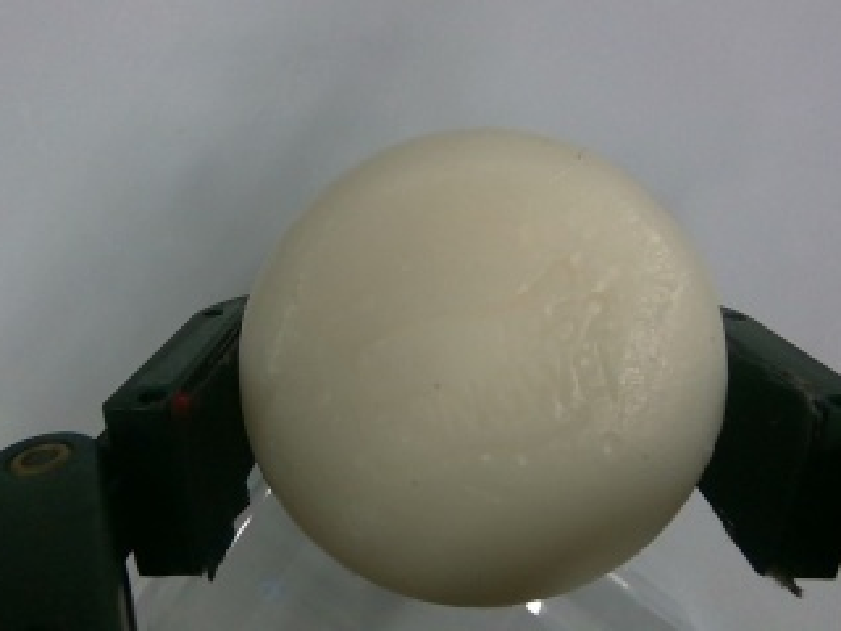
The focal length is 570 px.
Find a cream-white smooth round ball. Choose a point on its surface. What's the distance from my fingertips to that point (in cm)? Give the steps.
Where the fingertips would meet: at (461, 353), depth ≈ 11.4 cm
Cream-white smooth round ball: at (484, 348), depth ≈ 6.7 cm
Forward = object depth − fingertip depth = 6.7 − 11.4 = -4.7 cm
Right of the fingertips ≈ -0.1 cm
Down from the fingertips ≈ -0.4 cm
Straight-line distance = √(forward² + right² + down²) = √((-4.7)² + (-0.1)² + (-0.4)²) = 4.7 cm
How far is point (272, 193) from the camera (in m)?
0.155
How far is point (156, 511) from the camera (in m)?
0.070
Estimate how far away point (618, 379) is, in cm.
6.7
